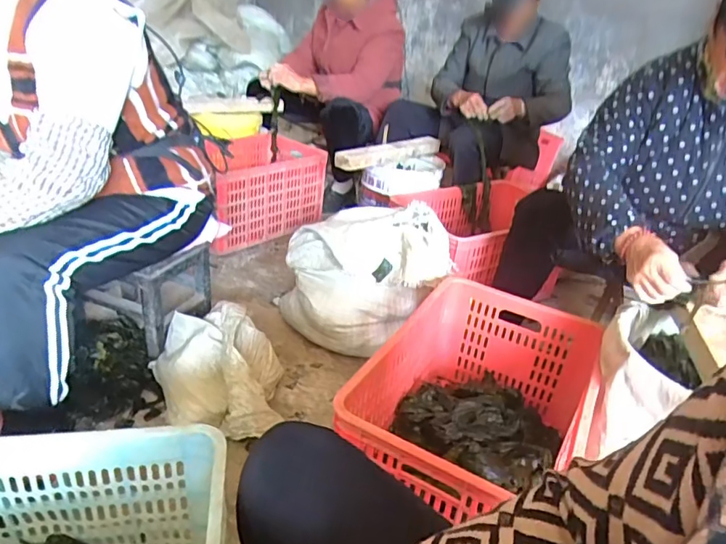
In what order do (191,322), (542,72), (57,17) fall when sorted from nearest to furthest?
(57,17) < (191,322) < (542,72)

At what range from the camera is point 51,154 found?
2.407ft

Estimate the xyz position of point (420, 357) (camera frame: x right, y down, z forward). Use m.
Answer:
(0.116, 0.173, 1.034)

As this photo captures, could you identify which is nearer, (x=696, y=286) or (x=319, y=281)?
(x=696, y=286)

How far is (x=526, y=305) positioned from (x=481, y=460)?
330 millimetres

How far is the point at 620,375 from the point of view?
2.529ft

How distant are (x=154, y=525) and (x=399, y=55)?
1612 mm

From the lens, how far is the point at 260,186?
5.247 ft

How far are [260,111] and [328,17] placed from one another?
399 mm

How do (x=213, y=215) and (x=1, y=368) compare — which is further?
(x=213, y=215)

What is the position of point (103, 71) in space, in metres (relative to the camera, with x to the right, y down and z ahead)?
(-0.404, -0.313, 0.801)

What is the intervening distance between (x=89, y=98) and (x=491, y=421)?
2.792 feet

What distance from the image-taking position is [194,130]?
3.430 feet

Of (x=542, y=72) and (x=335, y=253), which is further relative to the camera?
(x=542, y=72)

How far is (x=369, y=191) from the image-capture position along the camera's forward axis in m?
1.65

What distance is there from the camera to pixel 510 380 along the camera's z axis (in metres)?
1.07

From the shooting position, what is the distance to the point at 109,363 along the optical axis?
1063 millimetres

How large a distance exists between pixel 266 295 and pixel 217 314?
0.36 meters

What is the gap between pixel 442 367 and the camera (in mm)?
1146

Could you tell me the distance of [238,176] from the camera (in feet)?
5.04

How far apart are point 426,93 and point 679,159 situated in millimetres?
2001

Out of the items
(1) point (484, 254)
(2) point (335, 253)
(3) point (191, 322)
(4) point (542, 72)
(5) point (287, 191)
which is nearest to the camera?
(3) point (191, 322)

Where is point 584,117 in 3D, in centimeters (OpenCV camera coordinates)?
(87.6, -61.2, 203.2)
